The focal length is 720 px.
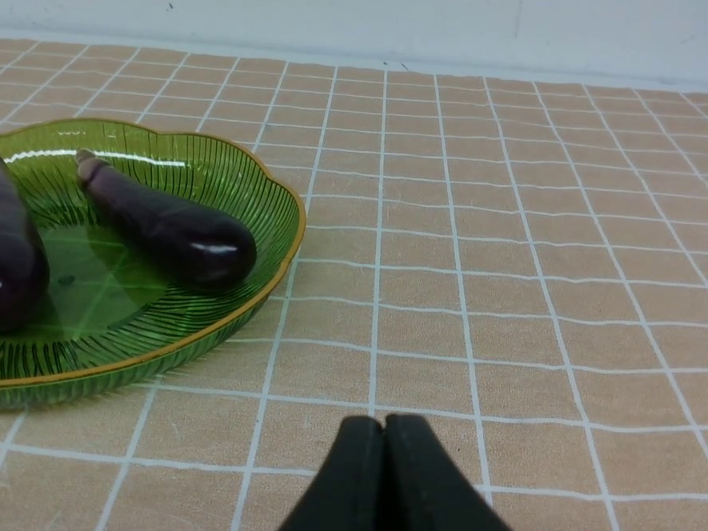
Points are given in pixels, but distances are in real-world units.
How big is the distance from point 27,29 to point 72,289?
0.488m

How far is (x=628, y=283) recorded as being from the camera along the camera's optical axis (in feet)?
1.432

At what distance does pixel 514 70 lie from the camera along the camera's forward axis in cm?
75.2

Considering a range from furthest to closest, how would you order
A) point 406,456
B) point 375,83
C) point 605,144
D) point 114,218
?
1. point 375,83
2. point 605,144
3. point 114,218
4. point 406,456

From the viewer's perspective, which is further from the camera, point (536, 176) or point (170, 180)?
point (536, 176)

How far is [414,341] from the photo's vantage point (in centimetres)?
37.2

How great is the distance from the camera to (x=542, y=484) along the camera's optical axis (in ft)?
0.985

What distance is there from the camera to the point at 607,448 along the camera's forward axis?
0.321m

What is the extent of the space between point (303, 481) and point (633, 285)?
9.74 inches

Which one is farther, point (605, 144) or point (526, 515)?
point (605, 144)

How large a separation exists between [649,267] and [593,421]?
15.6cm

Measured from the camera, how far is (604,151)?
59.8 cm

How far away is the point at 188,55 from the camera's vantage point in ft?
2.405

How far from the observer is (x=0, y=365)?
13.25 inches

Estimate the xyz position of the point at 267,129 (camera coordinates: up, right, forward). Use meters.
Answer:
(0.110, -0.070, 0.595)

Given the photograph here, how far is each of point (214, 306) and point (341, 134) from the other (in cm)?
25.9

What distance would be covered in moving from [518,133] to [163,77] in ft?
1.073

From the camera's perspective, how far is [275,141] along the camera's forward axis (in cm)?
57.6

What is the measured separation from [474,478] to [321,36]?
21.95 inches

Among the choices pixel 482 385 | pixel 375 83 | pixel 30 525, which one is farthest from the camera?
pixel 375 83

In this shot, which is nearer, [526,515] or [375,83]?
[526,515]

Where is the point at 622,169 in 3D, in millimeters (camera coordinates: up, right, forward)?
(76, 211, 571)

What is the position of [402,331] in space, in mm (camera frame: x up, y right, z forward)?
(-35, 25, 379)
